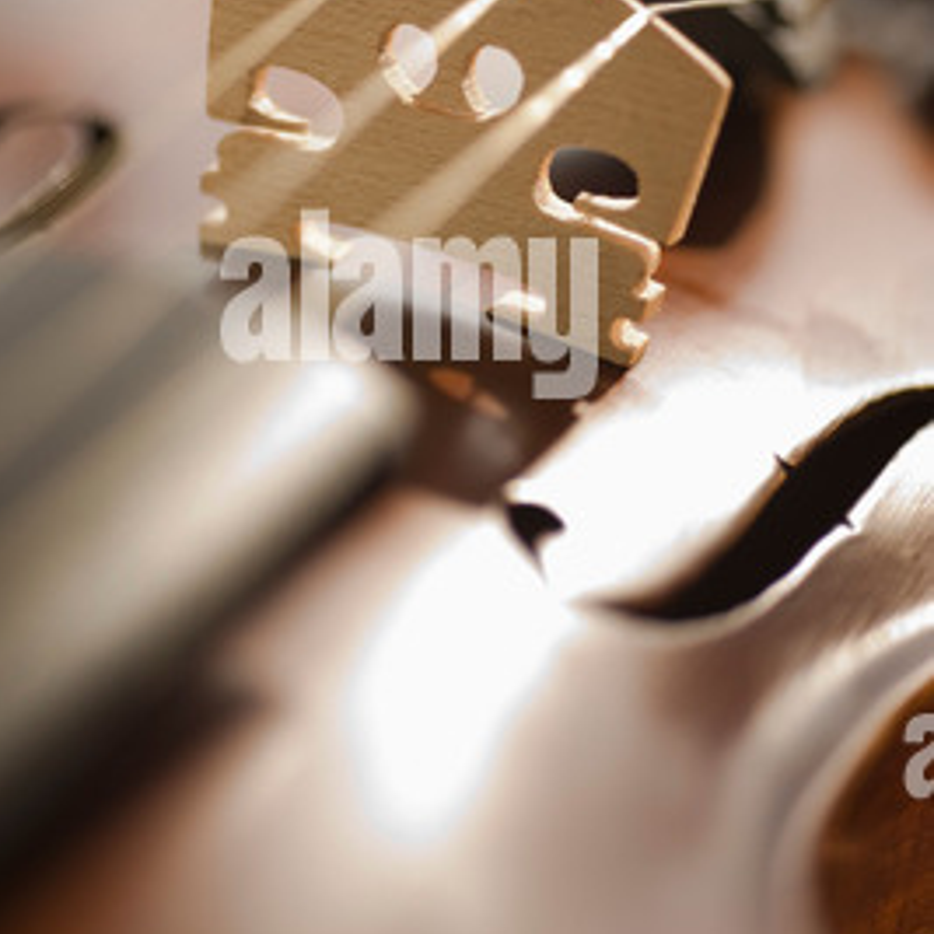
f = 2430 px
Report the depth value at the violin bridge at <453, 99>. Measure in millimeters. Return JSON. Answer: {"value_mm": 185}
